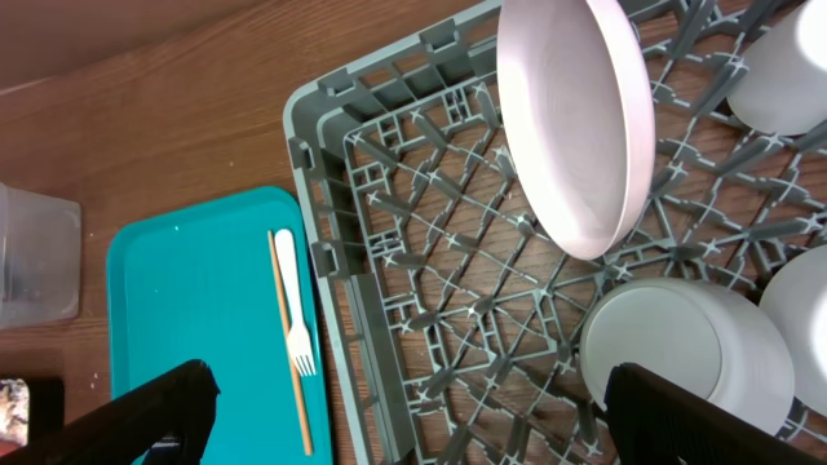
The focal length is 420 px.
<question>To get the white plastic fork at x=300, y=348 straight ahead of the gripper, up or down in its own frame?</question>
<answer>down</answer>
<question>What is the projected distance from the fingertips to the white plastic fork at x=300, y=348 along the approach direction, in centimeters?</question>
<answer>approx. 27.4 centimeters</answer>
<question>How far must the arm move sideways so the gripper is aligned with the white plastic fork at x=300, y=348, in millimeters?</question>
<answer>left 116 millimeters</answer>
